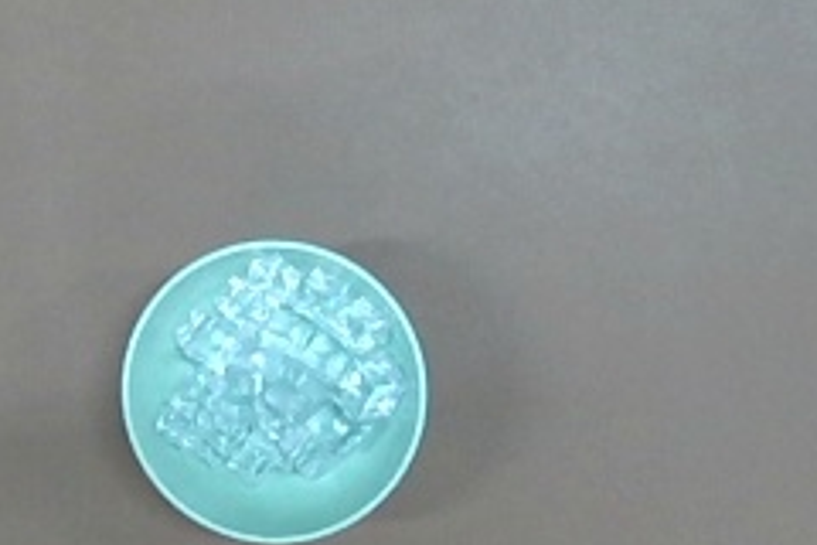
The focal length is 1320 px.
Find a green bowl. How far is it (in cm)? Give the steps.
Location: (284, 505)
Edge pixels: (124, 393), (427, 393)
Span in pixels = 427 - 124 = 303 px
True span ≈ 13.5 cm
Distance from the camera = focal length × true span / span in pixels = 1320 × 13.5 / 303 = 58.8 cm
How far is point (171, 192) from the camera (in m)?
0.62
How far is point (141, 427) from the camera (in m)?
0.59
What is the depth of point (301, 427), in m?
0.60
